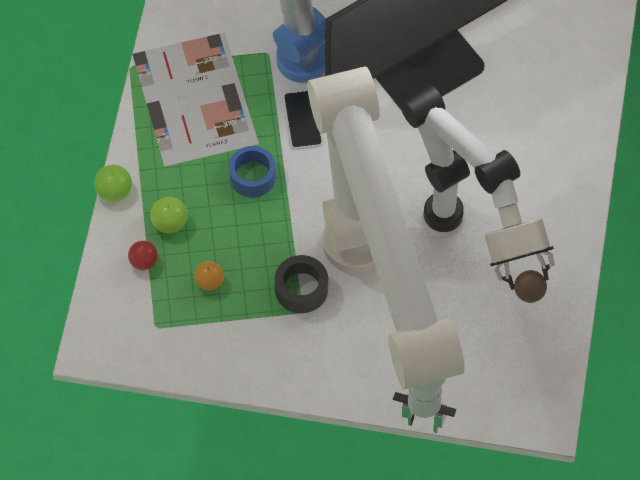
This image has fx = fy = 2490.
Prompt: camera distance: the monitor at <406, 43> less than the spot at <127, 33>?
Response: yes

Prompt: What depth would a depth sensor at the camera report for the spot at <420, 9>? I need it in feet.
Response: 17.2 ft

Prompt: What is the depth value of the phone at <301, 121>? I need it in feet.
Response: 17.7 ft

Prompt: Let me know the depth of the spot at <283, 460>. I need it in feet.
Response: 19.8 ft

Prompt: Please report the distance between the lens and the spot at <227, 98>. I need it in feet.
Response: 17.8 ft

Prompt: Say the depth of the spot at <590, 334>. I need it in feet.
Response: 16.9 ft

Prompt: Work out how far the spot at <451, 226> is from the camera's viewpoint. I need it in feet.
Response: 17.2 ft

